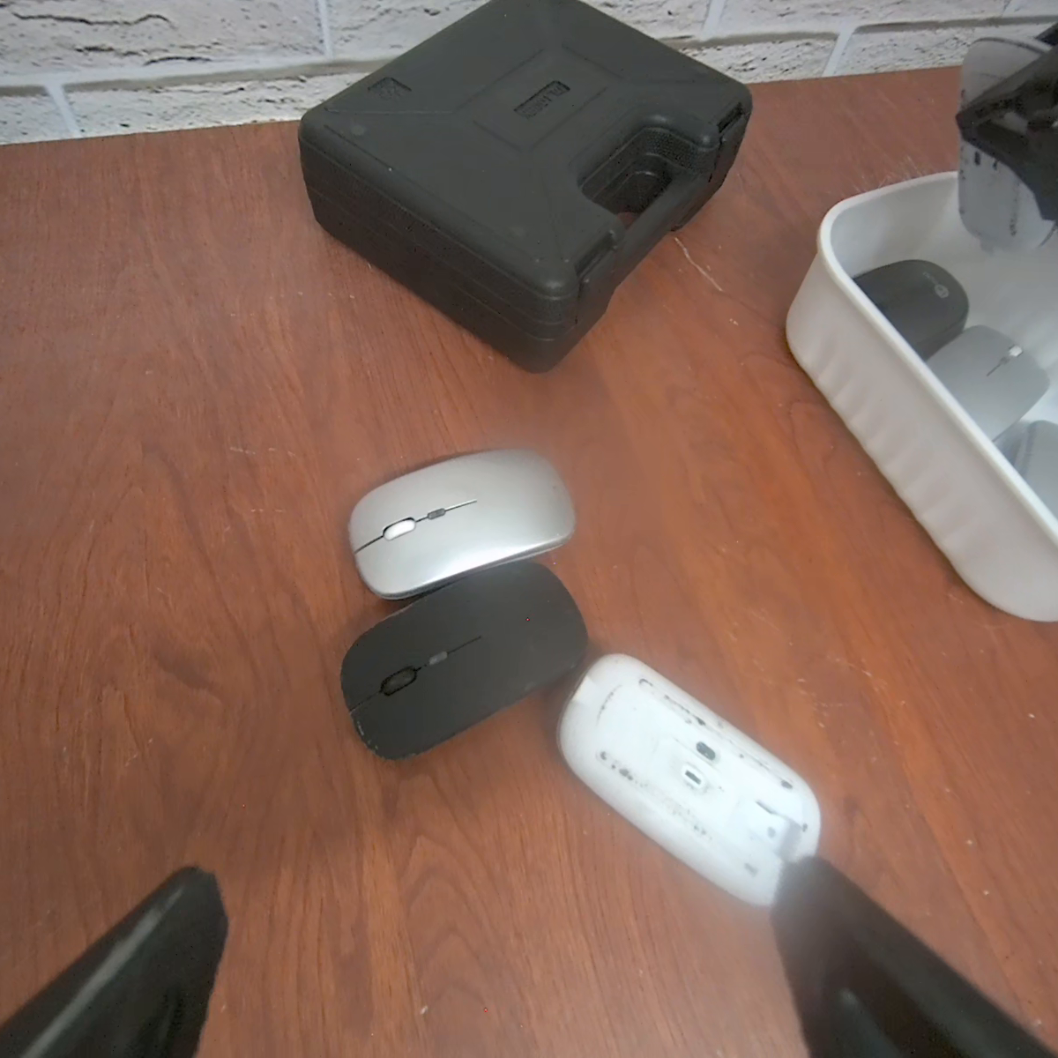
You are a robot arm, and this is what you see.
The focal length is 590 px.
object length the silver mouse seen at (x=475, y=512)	4.2 inches
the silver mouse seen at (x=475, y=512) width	2.1 inches
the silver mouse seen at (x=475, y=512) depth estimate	11.1 inches
